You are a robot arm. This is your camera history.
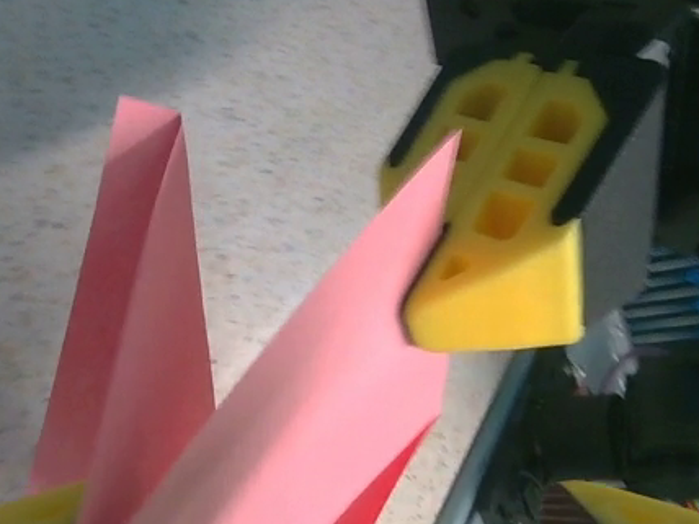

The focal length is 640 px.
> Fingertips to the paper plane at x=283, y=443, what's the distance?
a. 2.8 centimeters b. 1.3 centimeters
b. 1.3 centimeters
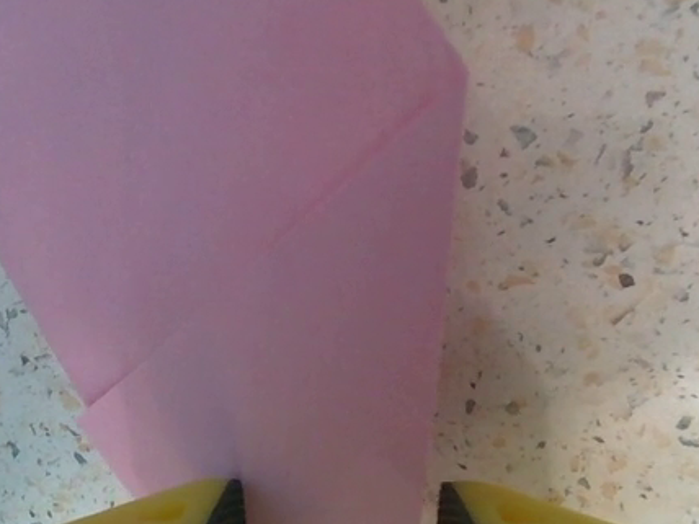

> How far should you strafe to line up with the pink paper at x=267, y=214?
left 1.3 centimeters
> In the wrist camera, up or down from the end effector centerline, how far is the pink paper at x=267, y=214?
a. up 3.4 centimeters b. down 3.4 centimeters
a. up 3.4 centimeters
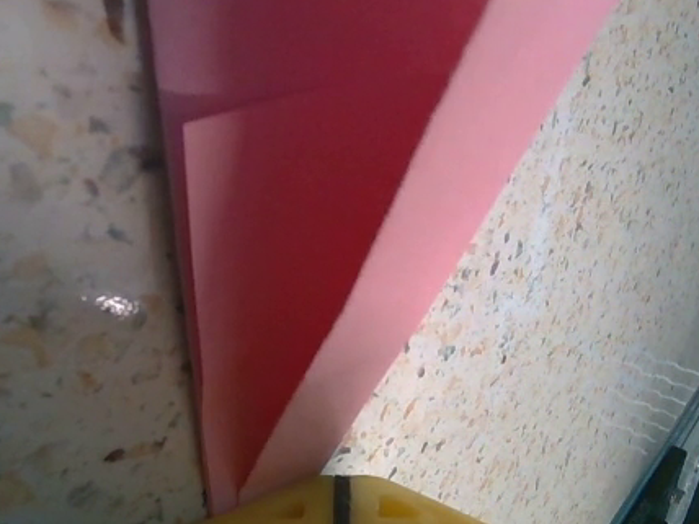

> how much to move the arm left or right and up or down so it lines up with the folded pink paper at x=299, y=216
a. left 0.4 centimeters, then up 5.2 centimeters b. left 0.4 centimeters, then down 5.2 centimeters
a. left 0.4 centimeters, then up 5.2 centimeters
